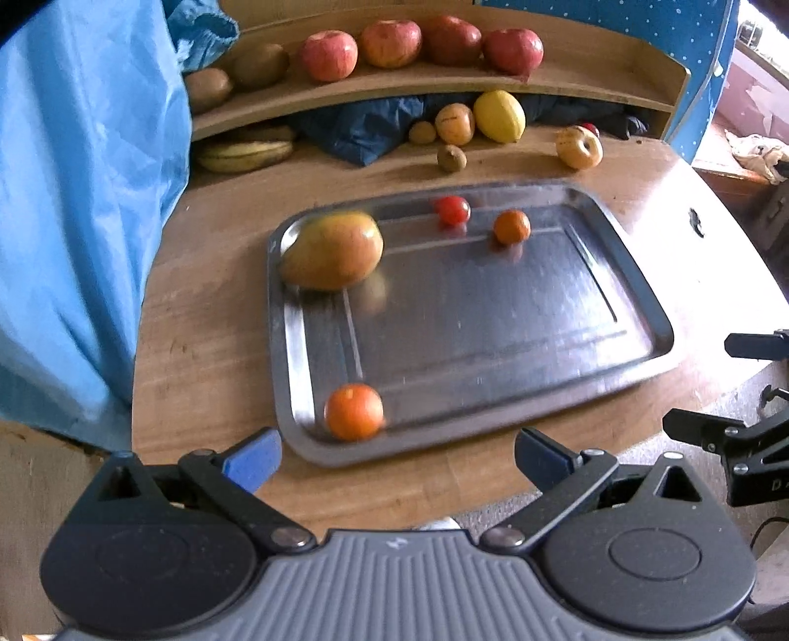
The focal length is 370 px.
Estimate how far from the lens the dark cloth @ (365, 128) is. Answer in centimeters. That's 32.6 centimeters.
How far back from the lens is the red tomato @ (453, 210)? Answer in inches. Around 10.9 inches.
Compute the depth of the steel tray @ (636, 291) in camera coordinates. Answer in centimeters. 25.9 centimeters, roughly.
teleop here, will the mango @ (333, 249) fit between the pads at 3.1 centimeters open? No.
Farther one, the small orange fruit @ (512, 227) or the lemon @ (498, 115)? The lemon is further.
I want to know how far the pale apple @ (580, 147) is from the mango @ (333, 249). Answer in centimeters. The distance is about 28.3 centimeters.
